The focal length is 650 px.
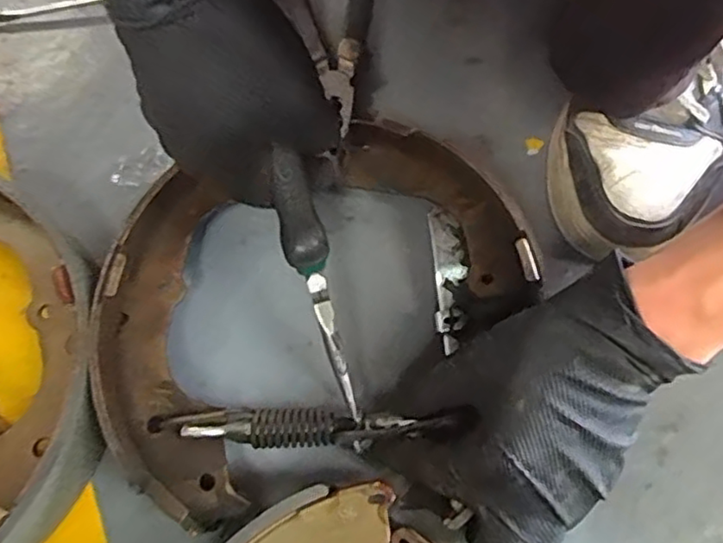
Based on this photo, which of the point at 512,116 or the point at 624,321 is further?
the point at 512,116

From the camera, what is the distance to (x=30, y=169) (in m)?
0.444

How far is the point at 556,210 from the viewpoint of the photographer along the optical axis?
1.392 feet

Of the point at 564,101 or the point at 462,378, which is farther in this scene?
the point at 564,101

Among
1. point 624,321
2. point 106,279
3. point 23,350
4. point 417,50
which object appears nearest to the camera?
point 624,321

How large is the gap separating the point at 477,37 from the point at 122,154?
0.889 ft

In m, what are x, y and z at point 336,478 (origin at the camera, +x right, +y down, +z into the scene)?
(-0.014, 0.119, 0.386)

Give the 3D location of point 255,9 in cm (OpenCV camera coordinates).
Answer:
(-4.0, -9.9, 24.2)

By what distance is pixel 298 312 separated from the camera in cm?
41.6

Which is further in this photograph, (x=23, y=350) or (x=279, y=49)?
(x=23, y=350)

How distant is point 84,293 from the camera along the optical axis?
14.56 inches

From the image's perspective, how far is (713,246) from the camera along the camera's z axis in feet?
0.923

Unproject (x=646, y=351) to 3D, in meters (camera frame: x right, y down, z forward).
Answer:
(0.128, 0.036, 0.290)

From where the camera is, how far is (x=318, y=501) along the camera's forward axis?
0.333 metres

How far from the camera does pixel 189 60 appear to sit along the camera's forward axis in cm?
24.1

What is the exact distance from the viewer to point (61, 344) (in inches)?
15.09

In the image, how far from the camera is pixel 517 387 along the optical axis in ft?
0.999

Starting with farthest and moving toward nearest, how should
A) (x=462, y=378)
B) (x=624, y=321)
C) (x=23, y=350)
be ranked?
(x=23, y=350) → (x=462, y=378) → (x=624, y=321)

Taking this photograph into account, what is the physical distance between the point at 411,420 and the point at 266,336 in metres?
0.111

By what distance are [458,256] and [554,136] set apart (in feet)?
0.376

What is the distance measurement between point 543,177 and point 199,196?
9.07 inches

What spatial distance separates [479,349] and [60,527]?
25.5 cm

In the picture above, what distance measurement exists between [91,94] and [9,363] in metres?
0.195
